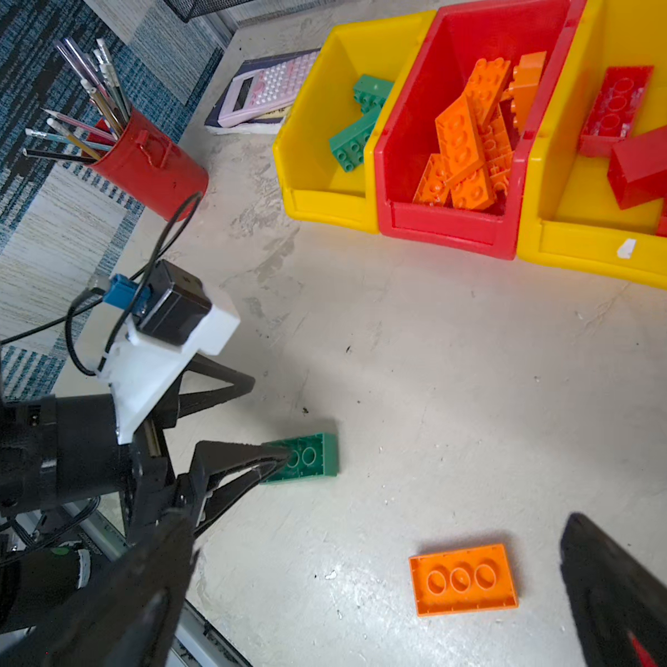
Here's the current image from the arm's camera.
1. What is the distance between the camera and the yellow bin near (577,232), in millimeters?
About 242 mm.
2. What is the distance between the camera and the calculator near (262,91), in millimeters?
About 506 mm.
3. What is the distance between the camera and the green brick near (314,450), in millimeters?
About 304 mm.
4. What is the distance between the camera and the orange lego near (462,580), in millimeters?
About 241 mm.
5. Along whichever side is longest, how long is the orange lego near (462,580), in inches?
It measures roughly 2.5 in.
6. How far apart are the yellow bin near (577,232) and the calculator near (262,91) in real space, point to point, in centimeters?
Close to 45.7 cm.
